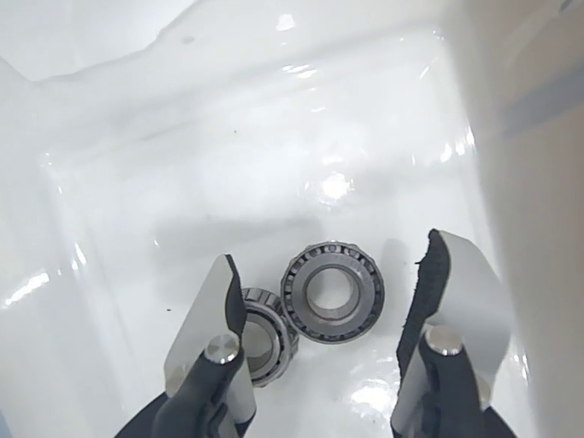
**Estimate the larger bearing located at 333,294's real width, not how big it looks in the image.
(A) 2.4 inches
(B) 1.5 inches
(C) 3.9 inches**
(B)

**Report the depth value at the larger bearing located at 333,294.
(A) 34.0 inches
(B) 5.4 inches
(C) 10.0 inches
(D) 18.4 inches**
(B)

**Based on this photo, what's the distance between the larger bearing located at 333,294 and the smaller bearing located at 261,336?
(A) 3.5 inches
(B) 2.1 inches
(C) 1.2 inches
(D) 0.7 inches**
(C)

